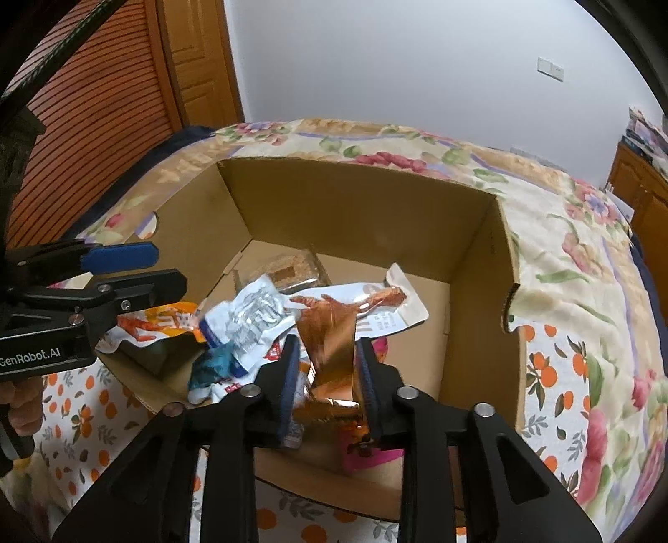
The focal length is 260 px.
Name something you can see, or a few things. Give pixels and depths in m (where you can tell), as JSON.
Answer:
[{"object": "open cardboard box", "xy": [359, 209], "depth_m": 0.255}, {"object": "copper foil packet", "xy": [330, 351], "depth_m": 0.117}, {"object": "slatted door", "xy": [84, 117]}, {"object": "blue foil packet", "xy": [211, 364], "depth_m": 0.201}]

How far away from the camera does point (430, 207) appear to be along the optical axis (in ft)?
0.72

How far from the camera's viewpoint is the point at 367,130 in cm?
68.2

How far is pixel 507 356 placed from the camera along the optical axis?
0.11 m

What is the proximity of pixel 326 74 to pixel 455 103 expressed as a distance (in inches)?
30.80

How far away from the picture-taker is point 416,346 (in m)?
0.23

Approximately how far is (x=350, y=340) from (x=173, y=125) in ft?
3.03

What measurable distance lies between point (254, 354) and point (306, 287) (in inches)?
3.43

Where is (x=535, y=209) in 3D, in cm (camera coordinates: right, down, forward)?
(46.3, -14.9, 41.5)

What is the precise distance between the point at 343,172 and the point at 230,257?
0.595 ft

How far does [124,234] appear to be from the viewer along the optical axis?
0.40 meters

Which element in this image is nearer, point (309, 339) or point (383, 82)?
point (309, 339)

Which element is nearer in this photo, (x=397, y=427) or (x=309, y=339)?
(x=397, y=427)

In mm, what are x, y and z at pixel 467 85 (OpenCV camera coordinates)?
(769, -1044, 952)

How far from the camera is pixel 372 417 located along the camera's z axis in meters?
0.07

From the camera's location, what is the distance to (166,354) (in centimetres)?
23.0

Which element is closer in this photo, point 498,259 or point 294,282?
point 498,259

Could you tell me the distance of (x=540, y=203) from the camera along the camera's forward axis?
16.91 inches
